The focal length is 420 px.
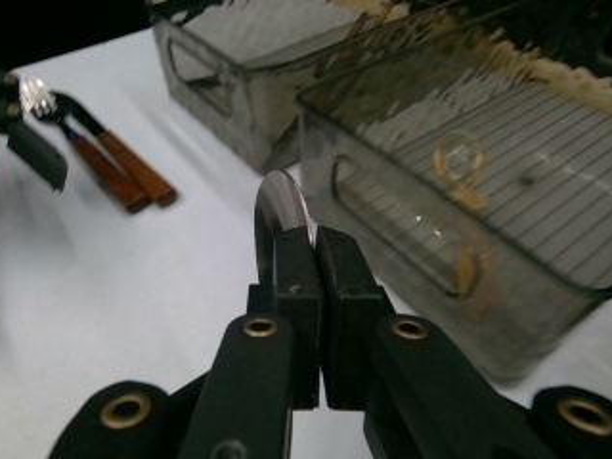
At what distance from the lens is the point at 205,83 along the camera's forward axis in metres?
0.29

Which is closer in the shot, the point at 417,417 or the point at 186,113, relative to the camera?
the point at 417,417

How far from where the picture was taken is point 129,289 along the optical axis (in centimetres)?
22.1

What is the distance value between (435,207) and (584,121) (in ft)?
0.76

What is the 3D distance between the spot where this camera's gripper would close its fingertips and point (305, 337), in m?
0.04

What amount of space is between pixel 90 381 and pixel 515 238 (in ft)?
0.78

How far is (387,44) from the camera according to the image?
0.28 metres

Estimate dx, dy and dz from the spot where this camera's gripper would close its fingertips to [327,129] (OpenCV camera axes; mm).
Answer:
(11, -53, 83)

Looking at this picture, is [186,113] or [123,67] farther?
[123,67]

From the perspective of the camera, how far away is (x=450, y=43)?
0.27 metres

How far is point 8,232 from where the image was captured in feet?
0.82

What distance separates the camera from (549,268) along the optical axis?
0.14m

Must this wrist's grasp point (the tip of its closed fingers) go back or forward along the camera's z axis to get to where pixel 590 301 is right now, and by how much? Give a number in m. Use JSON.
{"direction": "forward", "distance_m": 0.021}

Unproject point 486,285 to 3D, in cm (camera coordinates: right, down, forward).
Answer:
(6.8, 2.1, 16.3)

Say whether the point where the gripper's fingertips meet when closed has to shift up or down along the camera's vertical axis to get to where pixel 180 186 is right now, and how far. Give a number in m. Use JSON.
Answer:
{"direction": "up", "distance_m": 0.036}

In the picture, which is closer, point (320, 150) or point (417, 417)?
point (417, 417)

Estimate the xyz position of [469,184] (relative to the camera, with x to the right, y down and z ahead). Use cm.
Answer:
(10.4, -2.9, 27.7)

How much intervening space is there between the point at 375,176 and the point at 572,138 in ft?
0.67

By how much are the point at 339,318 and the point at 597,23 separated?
1.185 ft

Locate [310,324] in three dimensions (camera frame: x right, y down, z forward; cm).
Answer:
(0.1, 1.7, 7.5)

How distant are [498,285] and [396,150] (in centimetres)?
16.2

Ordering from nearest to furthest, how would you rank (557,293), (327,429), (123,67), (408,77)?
1. (557,293)
2. (327,429)
3. (408,77)
4. (123,67)

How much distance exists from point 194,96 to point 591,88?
305mm

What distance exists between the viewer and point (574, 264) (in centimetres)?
23.5

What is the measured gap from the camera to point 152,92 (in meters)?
0.36

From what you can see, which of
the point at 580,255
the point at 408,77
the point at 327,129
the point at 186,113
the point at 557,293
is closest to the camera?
the point at 557,293

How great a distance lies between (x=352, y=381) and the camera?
7.8cm
